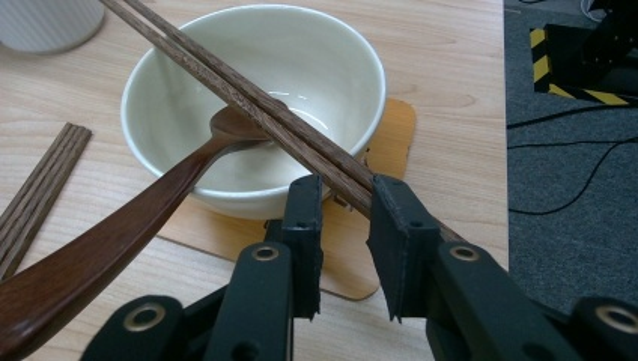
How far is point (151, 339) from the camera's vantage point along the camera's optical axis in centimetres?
5.1

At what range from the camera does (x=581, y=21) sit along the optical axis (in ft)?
3.985

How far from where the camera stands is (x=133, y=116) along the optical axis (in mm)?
146

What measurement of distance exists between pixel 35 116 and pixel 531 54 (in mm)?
1366

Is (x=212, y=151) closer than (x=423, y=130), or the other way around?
(x=212, y=151)

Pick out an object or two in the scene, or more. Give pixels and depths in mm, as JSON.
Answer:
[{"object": "cream bowl", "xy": [316, 68], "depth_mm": 196}, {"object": "orange coaster", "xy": [391, 128], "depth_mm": 219}, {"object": "dark wooden spoon", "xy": [151, 196], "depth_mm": 105}]

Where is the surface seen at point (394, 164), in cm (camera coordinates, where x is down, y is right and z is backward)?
(-1.0, 4.8, -20.5)

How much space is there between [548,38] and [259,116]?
141.7cm

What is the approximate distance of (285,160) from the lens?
7.94 inches

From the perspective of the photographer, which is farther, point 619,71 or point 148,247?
point 619,71

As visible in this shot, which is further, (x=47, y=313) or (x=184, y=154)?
(x=184, y=154)

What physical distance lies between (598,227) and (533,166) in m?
0.211

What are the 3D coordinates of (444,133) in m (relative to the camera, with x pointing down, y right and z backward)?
(-0.032, 0.086, -0.221)

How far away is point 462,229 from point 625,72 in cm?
132.1

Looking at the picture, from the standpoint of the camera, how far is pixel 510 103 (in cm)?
102.9

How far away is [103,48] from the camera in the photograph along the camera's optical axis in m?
0.272

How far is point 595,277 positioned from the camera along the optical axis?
29.88 inches

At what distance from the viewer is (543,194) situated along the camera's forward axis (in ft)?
2.846
